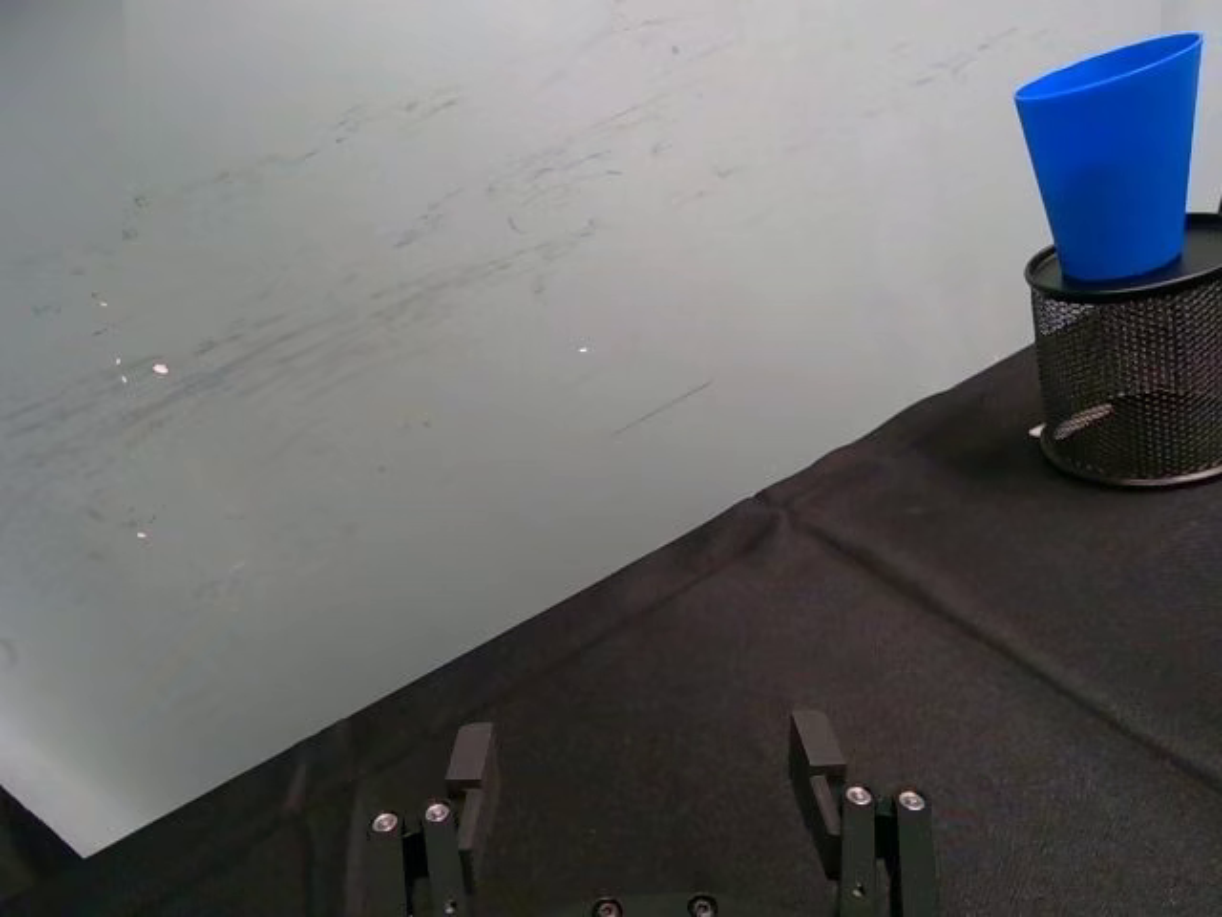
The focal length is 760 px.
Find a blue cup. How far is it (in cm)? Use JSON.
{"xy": [1104, 119], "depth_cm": 28.3}
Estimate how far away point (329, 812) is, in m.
0.350
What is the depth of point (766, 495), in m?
0.444
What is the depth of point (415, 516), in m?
0.694
